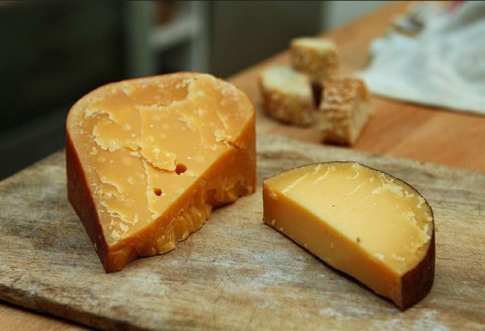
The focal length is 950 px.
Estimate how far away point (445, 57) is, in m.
0.90
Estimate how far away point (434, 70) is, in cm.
88.0
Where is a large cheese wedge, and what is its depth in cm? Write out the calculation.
Location: (157, 160)
Opposite edges: (81, 220), (242, 92)
Span in the image = √((242 - 81)² + (220 - 92)²) = 206 px
True span ≈ 13.5 cm
Depth = focal length × true span / span in the image = 950 × 13.5 / 206 = 62.3 cm
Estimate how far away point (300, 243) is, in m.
0.61
